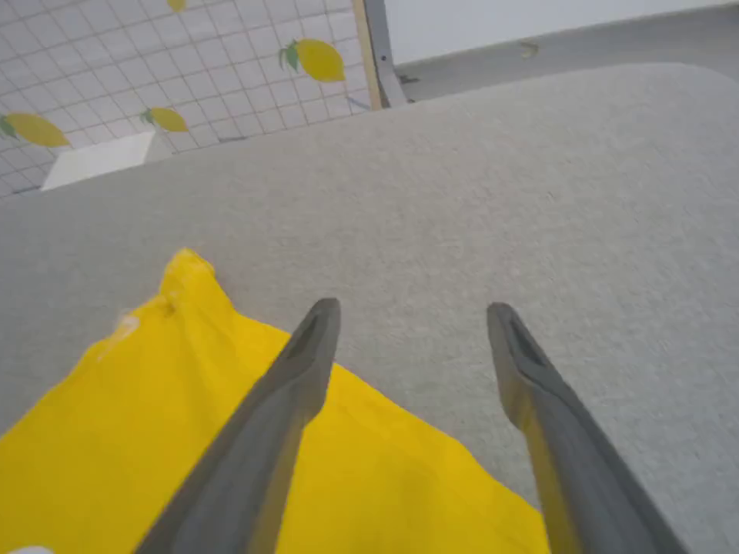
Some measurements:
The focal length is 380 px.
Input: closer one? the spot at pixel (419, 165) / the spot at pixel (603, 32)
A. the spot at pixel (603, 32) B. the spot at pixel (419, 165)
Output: B.
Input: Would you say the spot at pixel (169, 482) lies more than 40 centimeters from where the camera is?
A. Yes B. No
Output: B.
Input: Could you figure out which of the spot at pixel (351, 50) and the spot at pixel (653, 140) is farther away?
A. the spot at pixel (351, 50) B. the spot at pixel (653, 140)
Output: A.
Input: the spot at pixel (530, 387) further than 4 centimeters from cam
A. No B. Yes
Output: B.
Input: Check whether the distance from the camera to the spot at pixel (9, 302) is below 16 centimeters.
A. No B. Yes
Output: A.
